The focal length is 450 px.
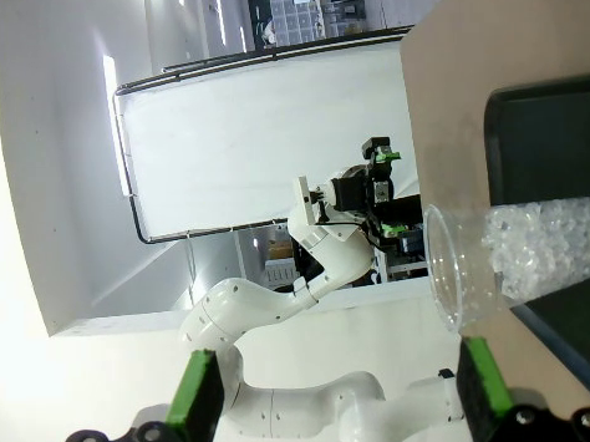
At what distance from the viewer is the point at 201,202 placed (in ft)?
8.123

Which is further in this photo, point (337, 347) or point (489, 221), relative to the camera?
point (337, 347)

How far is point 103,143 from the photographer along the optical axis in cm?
295.2

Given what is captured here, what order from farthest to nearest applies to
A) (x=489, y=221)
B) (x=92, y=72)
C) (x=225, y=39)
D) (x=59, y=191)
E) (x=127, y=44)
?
1. (x=225, y=39)
2. (x=127, y=44)
3. (x=92, y=72)
4. (x=59, y=191)
5. (x=489, y=221)

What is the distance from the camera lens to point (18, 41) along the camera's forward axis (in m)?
2.024

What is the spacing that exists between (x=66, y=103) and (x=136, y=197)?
80.0 centimetres

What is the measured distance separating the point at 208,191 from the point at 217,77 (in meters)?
0.632

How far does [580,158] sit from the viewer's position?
0.322 m

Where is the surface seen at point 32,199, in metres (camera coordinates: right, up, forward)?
(-1.415, 0.111, 2.120)

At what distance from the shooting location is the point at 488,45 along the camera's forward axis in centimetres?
46.2

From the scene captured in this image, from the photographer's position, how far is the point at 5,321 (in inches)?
81.67

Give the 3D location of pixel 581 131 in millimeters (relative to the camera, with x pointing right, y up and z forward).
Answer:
(239, 74, 313)

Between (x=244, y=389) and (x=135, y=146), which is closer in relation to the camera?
(x=244, y=389)

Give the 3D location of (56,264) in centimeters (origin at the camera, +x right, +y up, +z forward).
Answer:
(-134.1, -24.7, 225.6)

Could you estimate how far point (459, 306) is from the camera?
0.264 metres

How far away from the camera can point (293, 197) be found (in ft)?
7.874

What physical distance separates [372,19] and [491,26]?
222.66 inches

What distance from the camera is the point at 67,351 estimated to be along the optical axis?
2.059 metres

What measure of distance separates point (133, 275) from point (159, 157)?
3.740ft

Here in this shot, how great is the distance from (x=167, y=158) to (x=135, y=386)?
1259mm

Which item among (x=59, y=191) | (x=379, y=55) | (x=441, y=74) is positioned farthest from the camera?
(x=59, y=191)

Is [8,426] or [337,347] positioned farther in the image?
[8,426]

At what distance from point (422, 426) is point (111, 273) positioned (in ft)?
8.371
